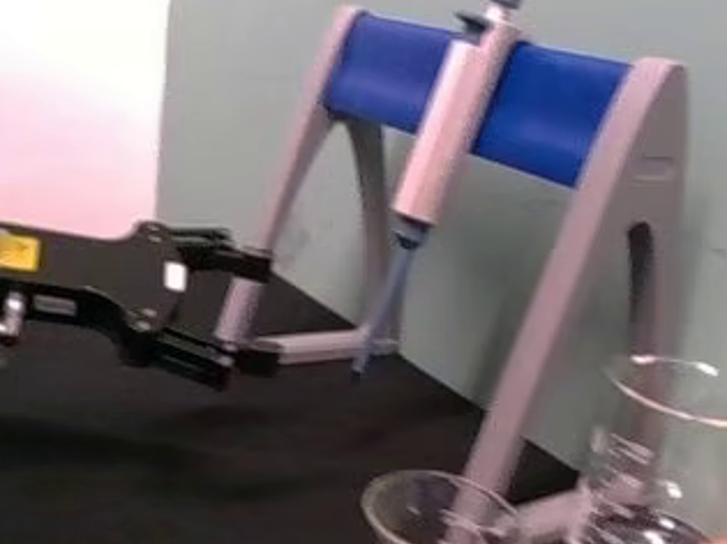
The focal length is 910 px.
Between the spot at pixel column 208, row 79 and the spot at pixel column 160, row 413, the object deeper in the scene is the spot at pixel column 208, row 79.
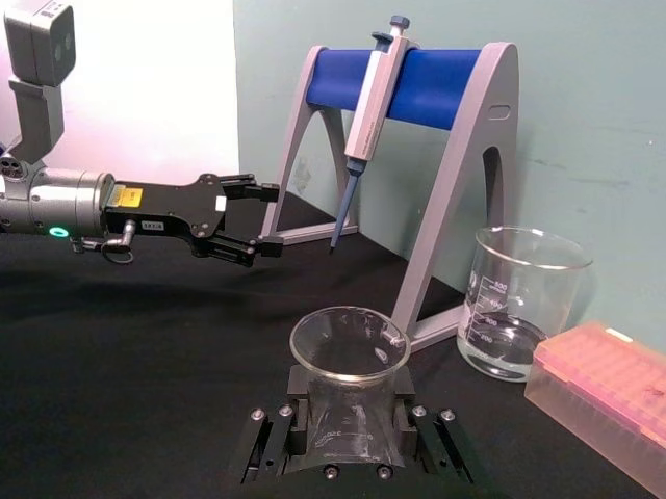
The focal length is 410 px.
Between the spot at pixel column 413, row 299 and the erlenmeyer flask near column 349, row 355, the object deeper in the scene is the spot at pixel column 413, row 299.
